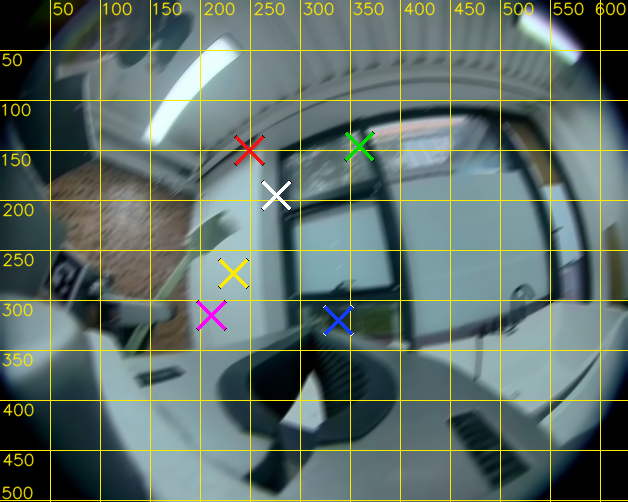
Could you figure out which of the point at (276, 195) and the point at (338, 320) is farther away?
the point at (276, 195)
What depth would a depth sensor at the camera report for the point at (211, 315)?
1.56 m
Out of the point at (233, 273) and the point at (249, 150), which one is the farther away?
the point at (249, 150)
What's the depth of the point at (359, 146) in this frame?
1.52 m
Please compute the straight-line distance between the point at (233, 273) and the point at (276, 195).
1.02 m
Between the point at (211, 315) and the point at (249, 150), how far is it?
2.24 m
